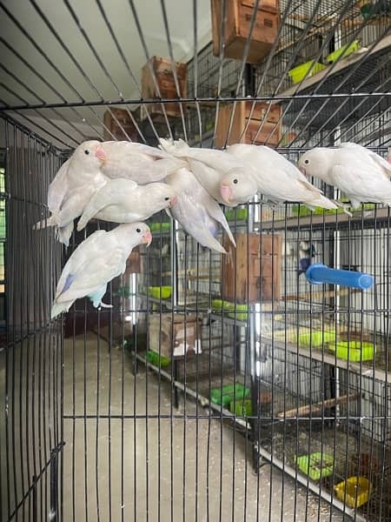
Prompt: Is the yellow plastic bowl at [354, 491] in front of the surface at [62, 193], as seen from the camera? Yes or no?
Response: no

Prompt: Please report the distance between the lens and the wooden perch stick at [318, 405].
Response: 1.69 meters

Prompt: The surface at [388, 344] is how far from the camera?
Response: 1.69 meters

